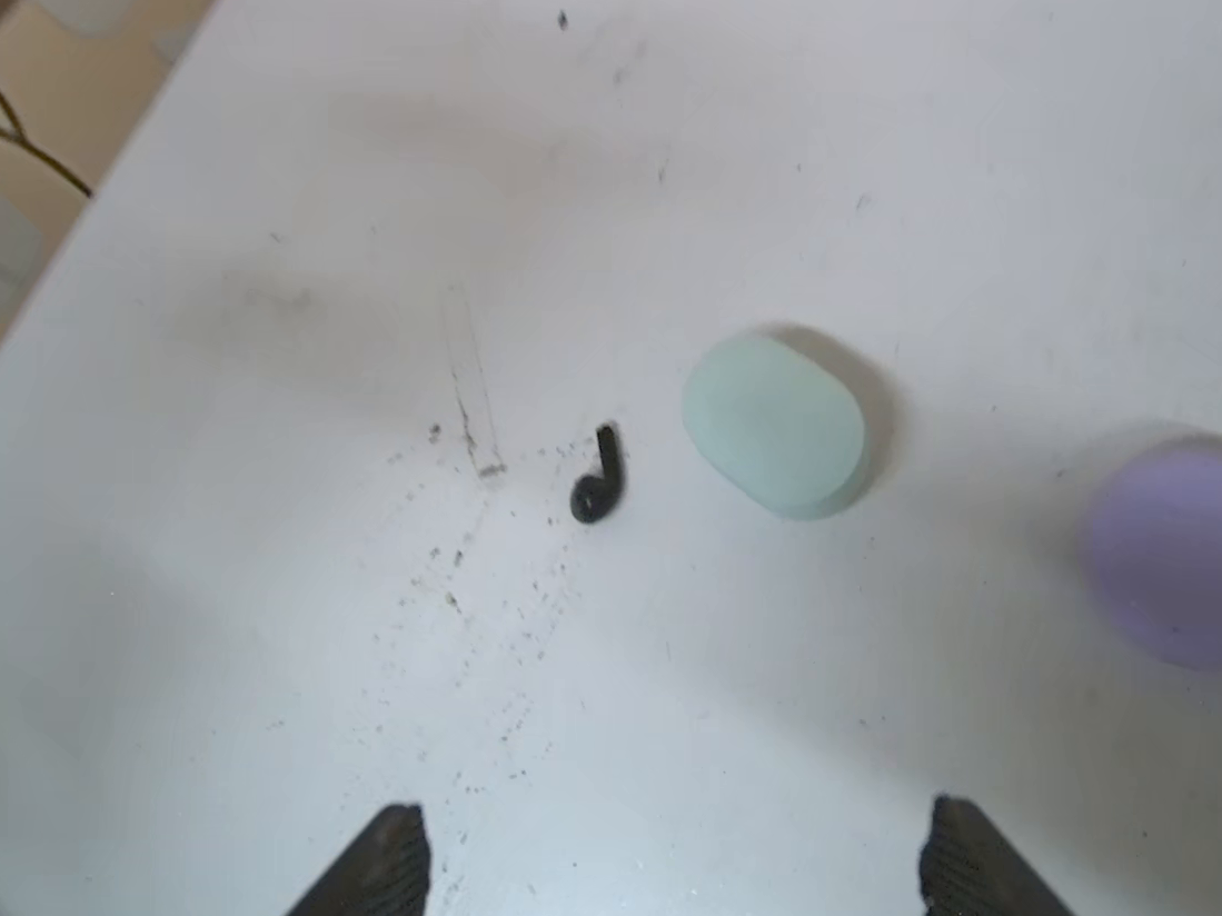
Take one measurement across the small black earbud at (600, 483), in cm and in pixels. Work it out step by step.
True size ≈ 2.8 cm
Opposite edges: (584, 523), (618, 442)
Size in pixels = √((618 − 584)² + (523 − 442)²) = 88 px
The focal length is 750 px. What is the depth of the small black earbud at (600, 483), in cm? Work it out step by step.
Depth = focal length × true size / size in pixels = 750 × 2.8 / 88 = 23.9 cm
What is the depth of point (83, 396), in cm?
37.5
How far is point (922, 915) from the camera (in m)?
0.19
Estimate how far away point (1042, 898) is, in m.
0.07
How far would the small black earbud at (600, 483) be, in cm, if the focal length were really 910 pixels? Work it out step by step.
Depth = focal length × true size / size in pixels = 910 × 2.8 / 88 = 29.0 cm
